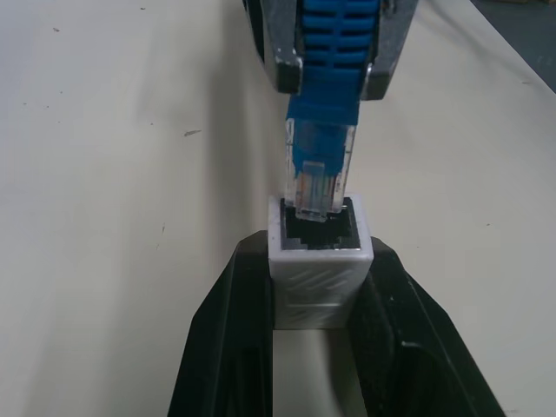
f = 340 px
Where in the image can you see the white coupler?
(320, 260)
